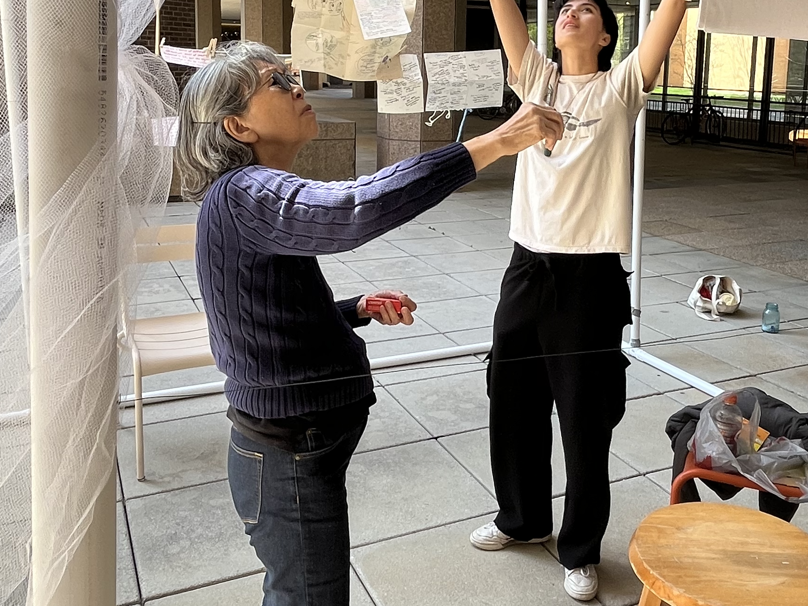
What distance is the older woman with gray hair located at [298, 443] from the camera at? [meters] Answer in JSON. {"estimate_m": 1.68}
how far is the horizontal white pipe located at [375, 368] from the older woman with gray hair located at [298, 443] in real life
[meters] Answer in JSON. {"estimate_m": 2.57}
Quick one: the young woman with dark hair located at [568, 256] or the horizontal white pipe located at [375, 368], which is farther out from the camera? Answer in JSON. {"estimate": "horizontal white pipe"}
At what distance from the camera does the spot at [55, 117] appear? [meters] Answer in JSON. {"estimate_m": 1.10}
